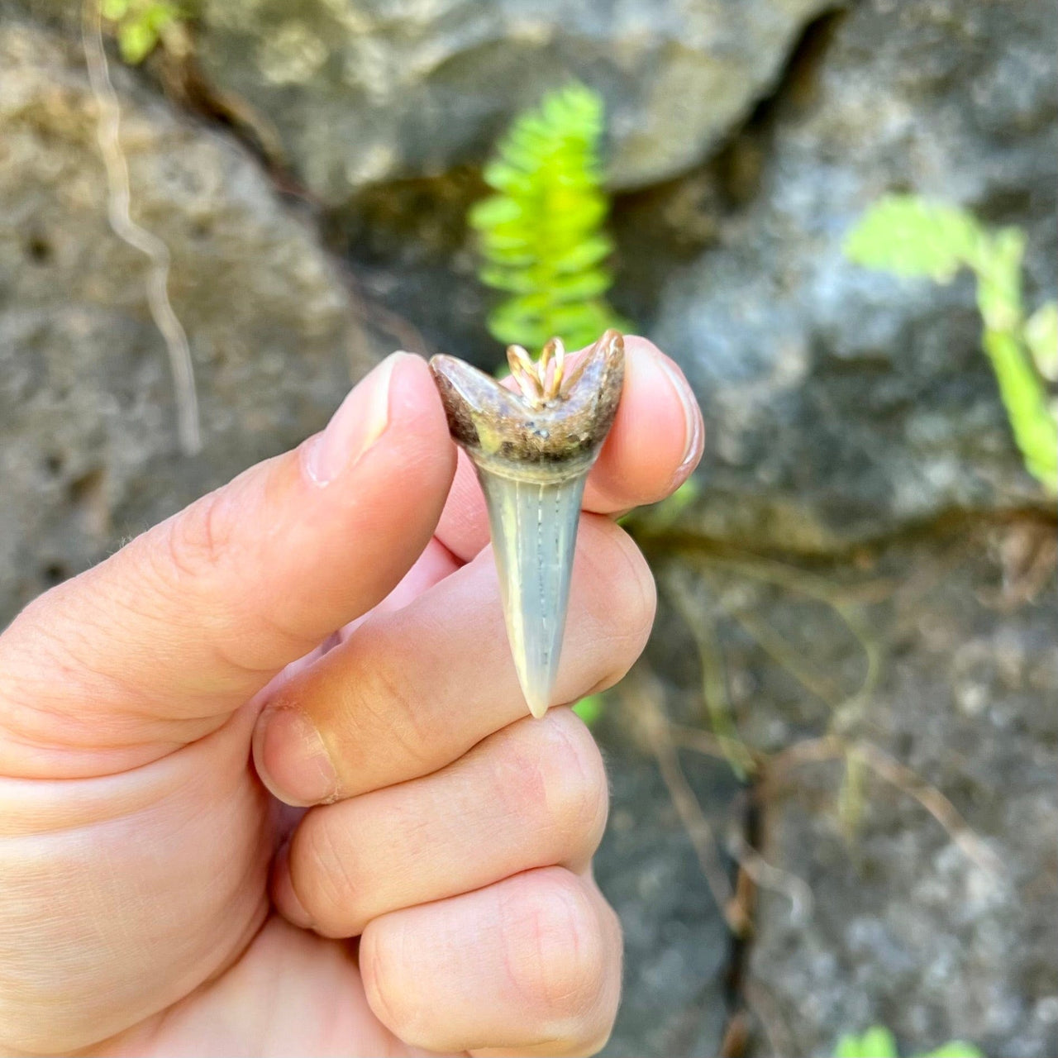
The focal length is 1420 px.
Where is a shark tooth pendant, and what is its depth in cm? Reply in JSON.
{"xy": [535, 479], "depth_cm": 14.7}
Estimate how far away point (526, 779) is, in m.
0.183
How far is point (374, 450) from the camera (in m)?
0.145
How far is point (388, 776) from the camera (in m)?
0.181
